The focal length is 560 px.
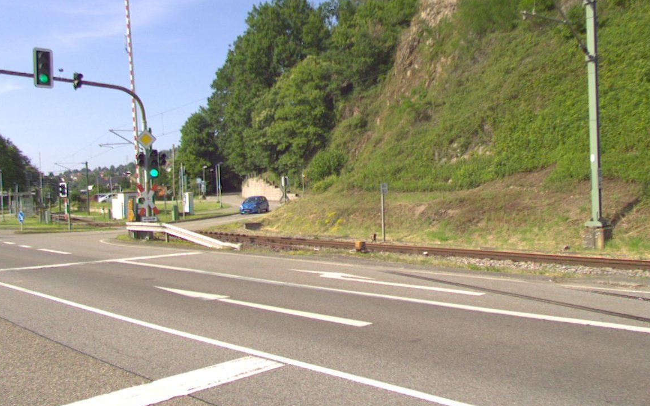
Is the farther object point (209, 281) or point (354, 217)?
point (354, 217)

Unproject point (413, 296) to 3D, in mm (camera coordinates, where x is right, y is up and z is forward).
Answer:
(1567, -1618, 10043)

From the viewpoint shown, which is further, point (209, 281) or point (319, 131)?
point (319, 131)

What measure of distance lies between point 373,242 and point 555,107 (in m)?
10.6

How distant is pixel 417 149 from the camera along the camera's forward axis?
3193 centimetres

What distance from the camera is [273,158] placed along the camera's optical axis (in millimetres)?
75567

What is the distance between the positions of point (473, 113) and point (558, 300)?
2114 cm

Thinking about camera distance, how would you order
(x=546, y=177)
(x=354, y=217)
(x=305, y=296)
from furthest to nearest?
(x=354, y=217)
(x=546, y=177)
(x=305, y=296)

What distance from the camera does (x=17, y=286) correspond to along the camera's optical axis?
12.2 meters

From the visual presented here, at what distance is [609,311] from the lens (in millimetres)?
8382

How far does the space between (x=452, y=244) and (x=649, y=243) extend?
6654mm

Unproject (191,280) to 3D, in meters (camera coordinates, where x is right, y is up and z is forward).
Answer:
(-3.03, -1.71, 12.61)

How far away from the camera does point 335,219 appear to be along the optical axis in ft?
96.3

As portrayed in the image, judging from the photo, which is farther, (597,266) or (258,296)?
(597,266)

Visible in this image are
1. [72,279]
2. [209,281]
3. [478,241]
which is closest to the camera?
[209,281]

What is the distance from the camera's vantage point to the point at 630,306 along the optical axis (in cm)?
866

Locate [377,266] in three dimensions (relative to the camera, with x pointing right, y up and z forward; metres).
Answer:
(1.41, -1.65, 15.04)

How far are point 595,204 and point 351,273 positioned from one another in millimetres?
8441

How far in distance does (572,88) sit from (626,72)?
249 centimetres

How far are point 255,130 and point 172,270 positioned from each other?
203ft

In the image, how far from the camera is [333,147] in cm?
6764

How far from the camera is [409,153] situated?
106 feet

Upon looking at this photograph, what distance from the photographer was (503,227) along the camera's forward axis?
20.6m
